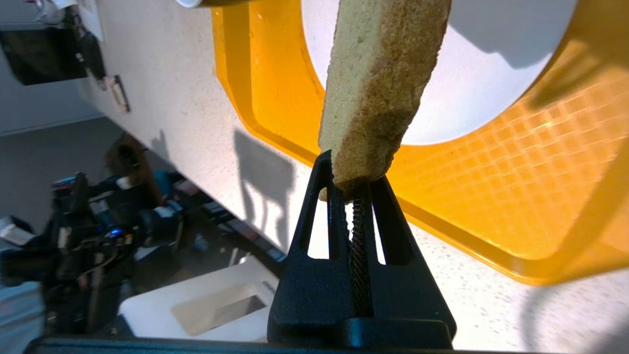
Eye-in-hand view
**Is pixel (590, 138) nearer to the point the photo was taken from than pixel (124, 40)? Answer yes or no.**
yes

**Who's closer to the camera, pixel (43, 41) or pixel (582, 332)?**
pixel (582, 332)

**How far off is pixel (615, 13) from whoever took this picture?**
17.3 centimetres

**In this image, which is closer: pixel (32, 69) or pixel (31, 168)?**
pixel (32, 69)

**Work out how far pixel (31, 168) is from pixel (582, 332).**
189.5 centimetres

